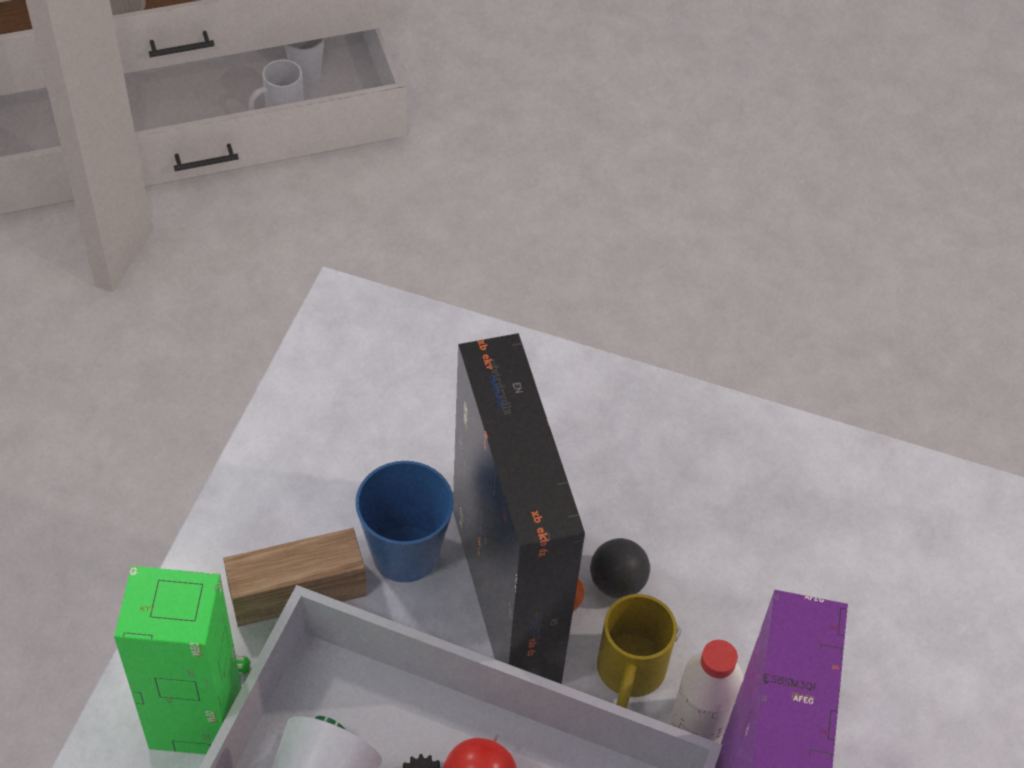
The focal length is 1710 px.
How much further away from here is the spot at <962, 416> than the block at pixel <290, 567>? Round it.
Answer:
about 1.2 m
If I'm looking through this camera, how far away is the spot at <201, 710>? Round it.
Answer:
about 1.4 m
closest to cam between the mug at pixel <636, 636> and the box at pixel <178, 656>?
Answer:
the box
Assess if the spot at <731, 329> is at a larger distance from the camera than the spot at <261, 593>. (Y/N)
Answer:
Y
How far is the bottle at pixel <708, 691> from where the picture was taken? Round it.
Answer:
about 1.5 m
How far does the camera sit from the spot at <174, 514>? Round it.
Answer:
about 2.6 m
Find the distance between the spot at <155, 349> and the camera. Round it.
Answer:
about 2.8 m
